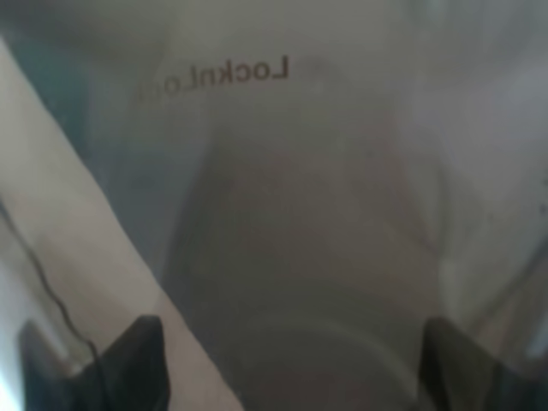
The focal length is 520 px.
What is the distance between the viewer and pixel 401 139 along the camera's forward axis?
0.226m

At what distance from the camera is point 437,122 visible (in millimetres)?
226

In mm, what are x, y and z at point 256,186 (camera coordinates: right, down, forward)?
(-8, -9, 222)

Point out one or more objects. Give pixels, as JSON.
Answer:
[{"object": "bottle", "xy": [300, 256]}]

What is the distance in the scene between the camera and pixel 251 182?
22.3 centimetres

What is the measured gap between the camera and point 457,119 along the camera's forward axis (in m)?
0.225

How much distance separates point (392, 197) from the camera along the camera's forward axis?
223 mm

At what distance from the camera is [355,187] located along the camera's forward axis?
22.3 centimetres

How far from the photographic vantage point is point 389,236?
8.67 inches

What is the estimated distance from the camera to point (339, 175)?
224 mm
